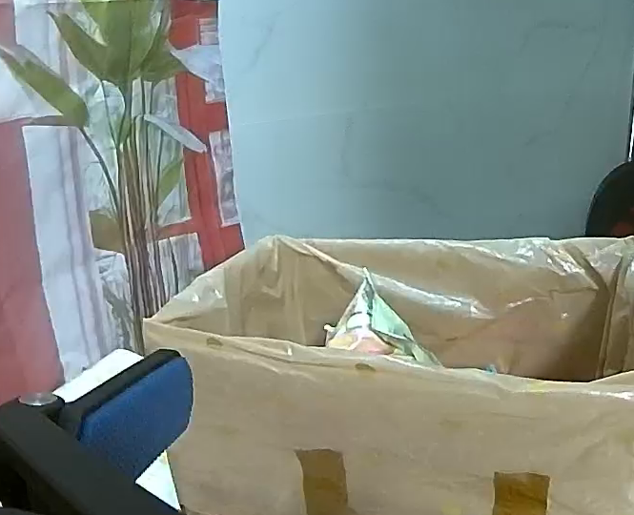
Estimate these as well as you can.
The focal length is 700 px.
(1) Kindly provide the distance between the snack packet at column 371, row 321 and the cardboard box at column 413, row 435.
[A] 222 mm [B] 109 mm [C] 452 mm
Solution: B
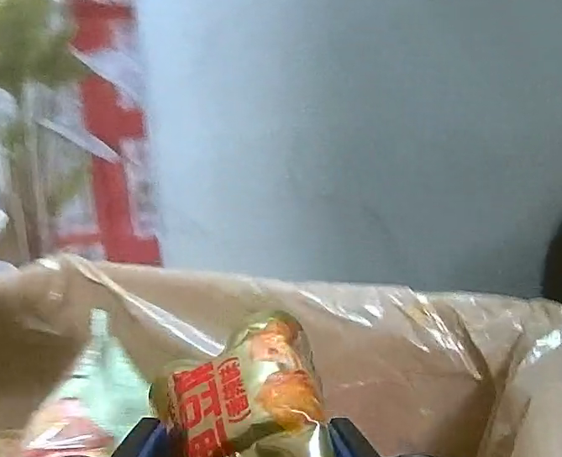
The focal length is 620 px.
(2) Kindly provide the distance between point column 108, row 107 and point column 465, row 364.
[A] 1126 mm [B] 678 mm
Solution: B
